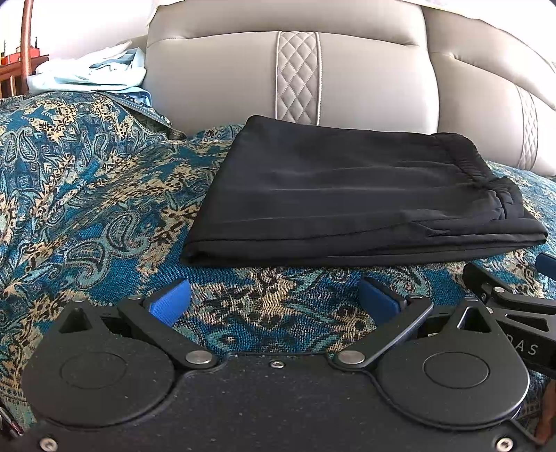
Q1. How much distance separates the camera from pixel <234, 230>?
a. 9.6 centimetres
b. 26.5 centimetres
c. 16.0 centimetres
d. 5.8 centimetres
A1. c. 16.0 centimetres

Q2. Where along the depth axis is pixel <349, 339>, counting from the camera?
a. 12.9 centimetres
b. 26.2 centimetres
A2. a. 12.9 centimetres

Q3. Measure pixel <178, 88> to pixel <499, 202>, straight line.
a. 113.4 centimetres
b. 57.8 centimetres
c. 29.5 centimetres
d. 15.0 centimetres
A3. b. 57.8 centimetres

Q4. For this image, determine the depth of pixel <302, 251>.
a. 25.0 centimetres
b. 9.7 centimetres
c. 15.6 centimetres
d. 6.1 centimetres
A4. c. 15.6 centimetres

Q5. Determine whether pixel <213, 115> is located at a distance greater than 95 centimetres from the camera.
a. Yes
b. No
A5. b. No

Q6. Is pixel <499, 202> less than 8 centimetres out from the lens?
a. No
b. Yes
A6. a. No

